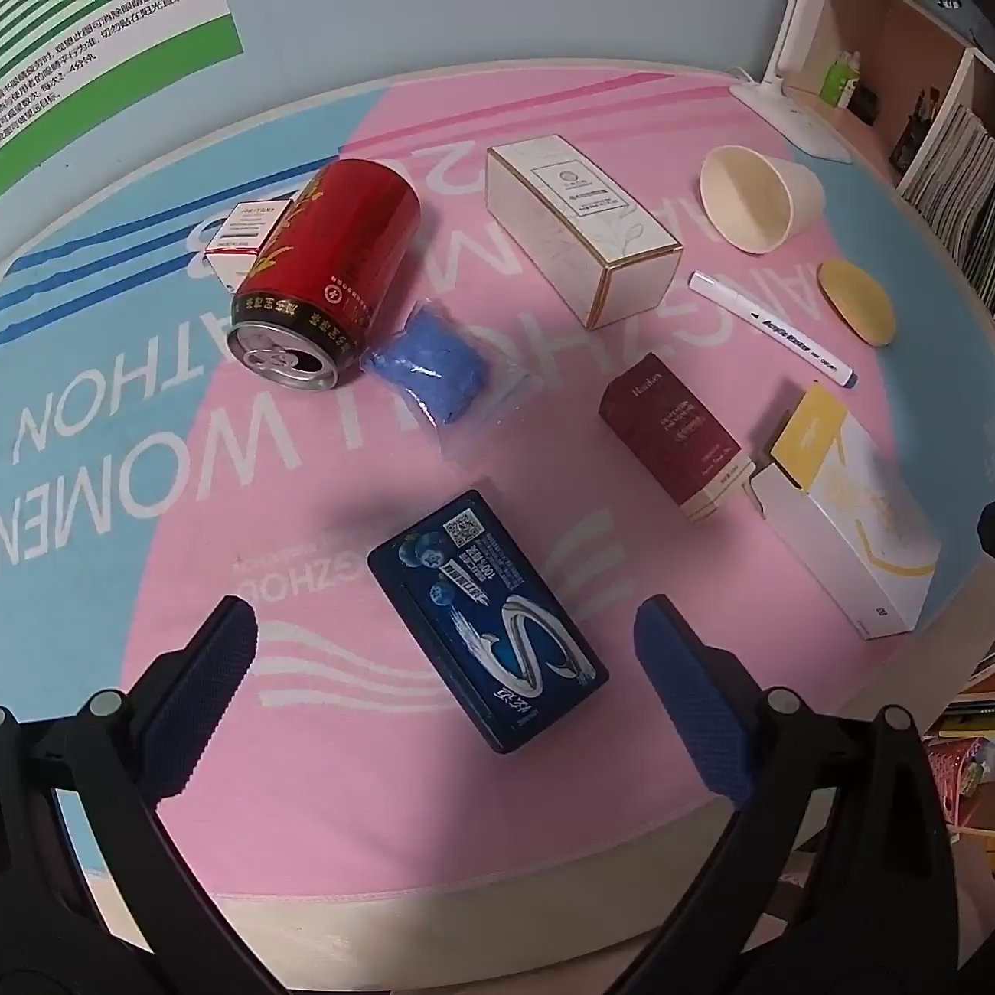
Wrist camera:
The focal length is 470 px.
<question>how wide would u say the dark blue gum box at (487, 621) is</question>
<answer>0.049 m.</answer>
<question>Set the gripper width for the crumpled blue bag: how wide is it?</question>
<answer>0.044 m.</answer>
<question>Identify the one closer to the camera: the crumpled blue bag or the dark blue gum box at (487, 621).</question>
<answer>The dark blue gum box.</answer>
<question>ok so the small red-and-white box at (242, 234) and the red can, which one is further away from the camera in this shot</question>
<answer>The small red-and-white box.</answer>
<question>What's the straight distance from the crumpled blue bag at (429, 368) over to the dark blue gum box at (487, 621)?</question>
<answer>0.104 m.</answer>
